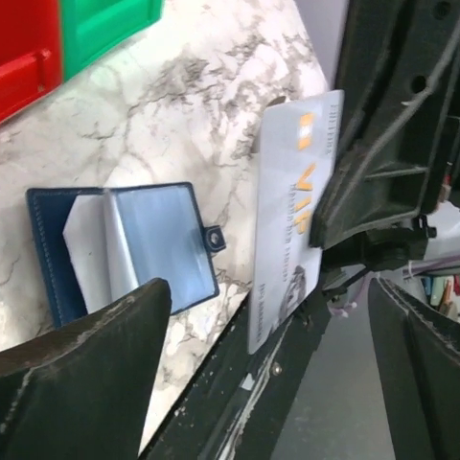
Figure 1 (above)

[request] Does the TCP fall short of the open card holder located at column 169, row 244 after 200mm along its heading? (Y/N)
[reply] N
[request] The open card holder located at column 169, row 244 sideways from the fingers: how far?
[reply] left by 87mm
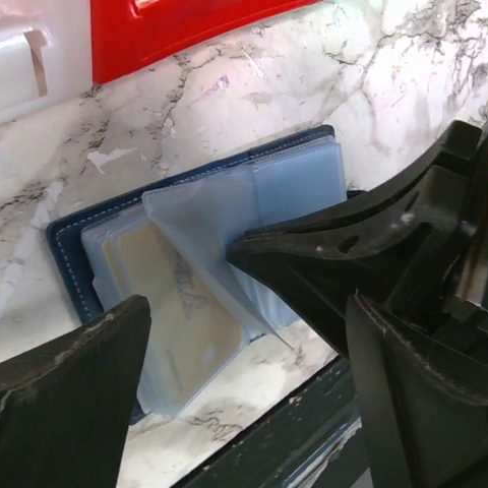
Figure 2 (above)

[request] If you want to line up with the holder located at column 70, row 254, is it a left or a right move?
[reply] left
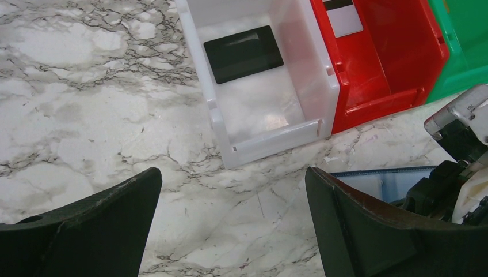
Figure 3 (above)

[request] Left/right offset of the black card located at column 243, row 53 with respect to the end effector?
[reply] right by 5mm
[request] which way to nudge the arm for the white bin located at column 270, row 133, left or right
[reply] right
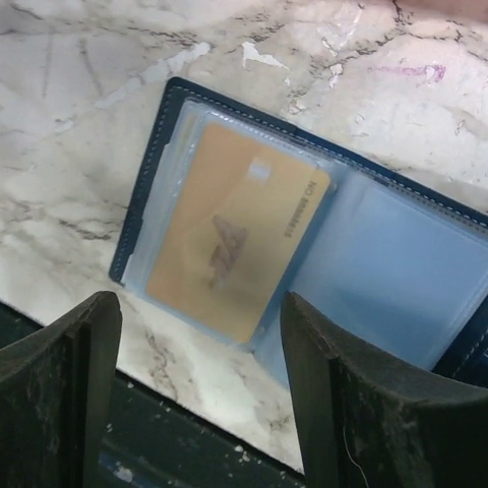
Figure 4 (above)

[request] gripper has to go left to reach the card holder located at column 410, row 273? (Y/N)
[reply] N
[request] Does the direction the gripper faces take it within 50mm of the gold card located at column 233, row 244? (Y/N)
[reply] Y
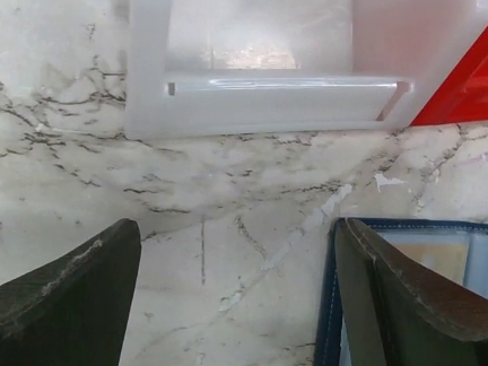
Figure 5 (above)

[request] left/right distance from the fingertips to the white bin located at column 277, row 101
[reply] right by 13mm
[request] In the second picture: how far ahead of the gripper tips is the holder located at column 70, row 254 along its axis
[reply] approximately 29mm
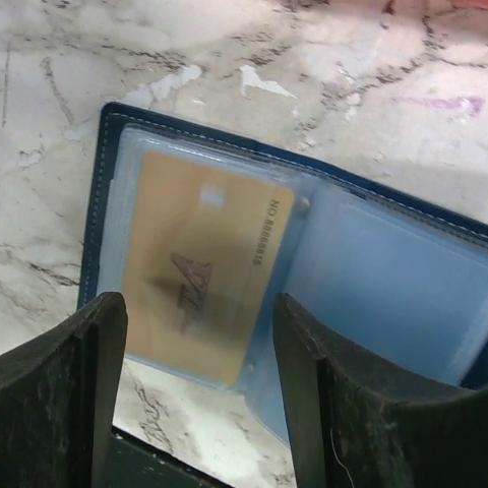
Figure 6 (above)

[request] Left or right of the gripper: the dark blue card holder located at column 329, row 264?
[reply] right
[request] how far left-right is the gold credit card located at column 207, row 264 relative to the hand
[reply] right by 3mm
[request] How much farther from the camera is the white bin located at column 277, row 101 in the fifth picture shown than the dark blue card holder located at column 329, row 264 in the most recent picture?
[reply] 36mm
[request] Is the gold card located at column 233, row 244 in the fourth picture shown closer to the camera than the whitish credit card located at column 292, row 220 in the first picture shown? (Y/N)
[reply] N
